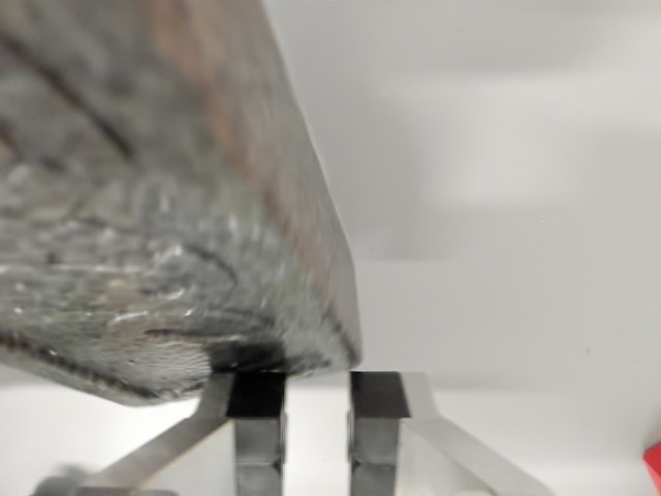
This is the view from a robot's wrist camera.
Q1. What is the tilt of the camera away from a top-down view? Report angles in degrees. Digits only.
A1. 15

